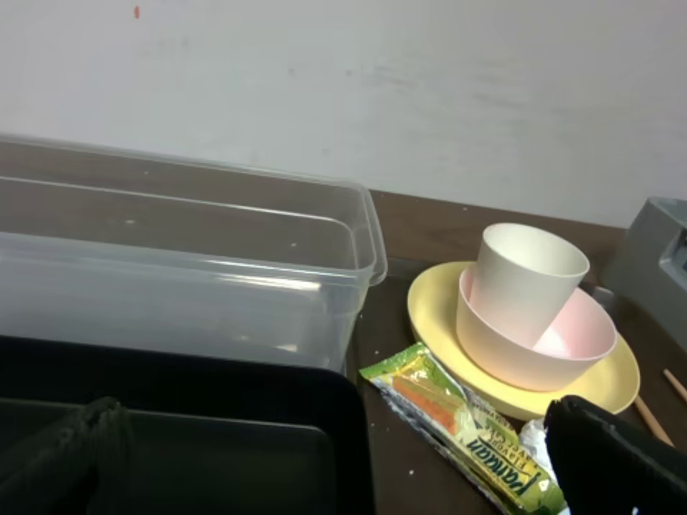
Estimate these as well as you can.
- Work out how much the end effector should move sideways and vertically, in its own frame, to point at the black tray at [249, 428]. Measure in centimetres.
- To line the gripper up with the black tray at [249, 428] in its own frame, it should move 5.2 cm to the left and 14.1 cm down.
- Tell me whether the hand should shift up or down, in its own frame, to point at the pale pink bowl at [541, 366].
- To aim directly at the pale pink bowl at [541, 366], the end effector must shift, in its own frame, down.
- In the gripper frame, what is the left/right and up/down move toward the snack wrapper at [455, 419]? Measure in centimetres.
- Aligning the claw with the snack wrapper at [455, 419] in the gripper's frame takes 7.8 cm to the right and 15.4 cm down.
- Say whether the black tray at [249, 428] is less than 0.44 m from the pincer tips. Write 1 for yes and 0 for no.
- 1
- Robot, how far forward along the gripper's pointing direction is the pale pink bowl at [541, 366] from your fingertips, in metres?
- The pale pink bowl at [541, 366] is 0.181 m ahead.
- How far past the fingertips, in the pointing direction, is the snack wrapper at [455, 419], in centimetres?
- Around 15.4 cm to go.
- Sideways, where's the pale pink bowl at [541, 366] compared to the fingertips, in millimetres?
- Probably 140 mm to the right.
